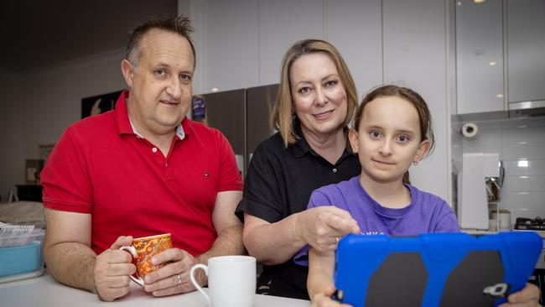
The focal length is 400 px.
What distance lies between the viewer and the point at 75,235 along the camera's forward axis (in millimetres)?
1184

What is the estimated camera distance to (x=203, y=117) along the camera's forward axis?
352 cm

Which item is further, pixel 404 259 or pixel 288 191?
pixel 288 191

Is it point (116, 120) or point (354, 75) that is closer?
point (116, 120)

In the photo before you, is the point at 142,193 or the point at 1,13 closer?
the point at 142,193

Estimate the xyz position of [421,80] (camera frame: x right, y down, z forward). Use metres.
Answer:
(1.08, -0.53, 2.87)

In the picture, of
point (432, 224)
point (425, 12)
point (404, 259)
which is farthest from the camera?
point (425, 12)

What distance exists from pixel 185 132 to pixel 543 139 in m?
2.99

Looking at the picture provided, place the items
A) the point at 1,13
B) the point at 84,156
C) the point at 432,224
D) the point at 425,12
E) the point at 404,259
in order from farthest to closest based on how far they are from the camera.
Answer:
the point at 1,13
the point at 425,12
the point at 84,156
the point at 432,224
the point at 404,259

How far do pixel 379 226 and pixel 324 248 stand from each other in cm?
25

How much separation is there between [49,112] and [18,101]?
3.26 ft

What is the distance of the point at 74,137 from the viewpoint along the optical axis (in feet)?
4.26

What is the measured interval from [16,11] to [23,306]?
5.05 metres

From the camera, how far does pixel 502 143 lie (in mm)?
3260

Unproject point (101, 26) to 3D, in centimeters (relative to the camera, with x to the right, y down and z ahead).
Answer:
(-222, -165, 517)

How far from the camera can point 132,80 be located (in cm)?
143

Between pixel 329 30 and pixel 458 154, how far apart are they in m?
1.47

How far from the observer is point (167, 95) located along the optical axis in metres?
1.37

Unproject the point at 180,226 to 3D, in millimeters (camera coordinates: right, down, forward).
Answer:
(-314, 251, 1361)

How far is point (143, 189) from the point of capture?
50.9 inches

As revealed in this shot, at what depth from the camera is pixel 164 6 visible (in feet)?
15.0

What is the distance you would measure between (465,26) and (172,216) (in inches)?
109

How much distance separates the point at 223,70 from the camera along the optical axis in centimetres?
365
